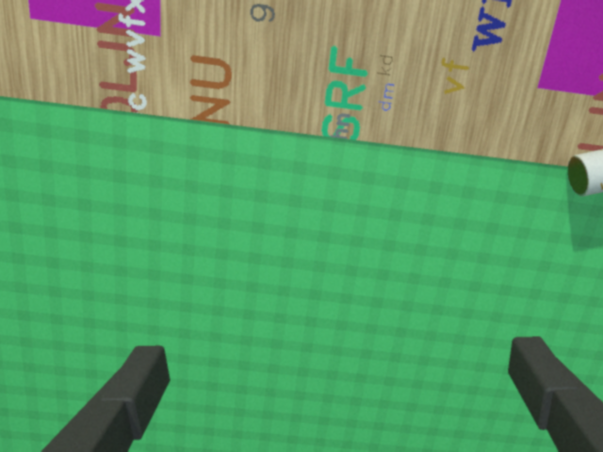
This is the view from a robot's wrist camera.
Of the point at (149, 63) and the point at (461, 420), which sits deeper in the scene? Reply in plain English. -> the point at (461, 420)
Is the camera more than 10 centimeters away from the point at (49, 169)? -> Yes.
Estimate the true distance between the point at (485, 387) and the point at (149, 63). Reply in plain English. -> Roughly 18.0 centimeters.
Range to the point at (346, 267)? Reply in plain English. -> About 17.1 centimeters from the camera.
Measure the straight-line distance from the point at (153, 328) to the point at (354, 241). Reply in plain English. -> They're about 8.7 centimeters apart.
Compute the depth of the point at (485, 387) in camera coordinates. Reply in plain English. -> Close to 18.8 centimeters.
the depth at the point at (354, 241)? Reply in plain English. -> Somewhere near 16.7 centimeters.
